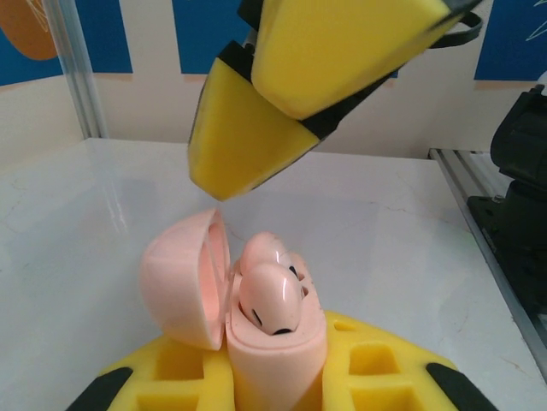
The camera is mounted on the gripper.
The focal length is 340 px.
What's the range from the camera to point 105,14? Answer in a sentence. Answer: Point 105,14 sits 66 cm from the camera.
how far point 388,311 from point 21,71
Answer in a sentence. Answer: The straight-line distance between point 388,311 and point 21,71 is 72 cm.
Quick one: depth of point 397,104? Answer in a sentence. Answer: Along the camera's viewing axis, point 397,104 is 61 cm out.
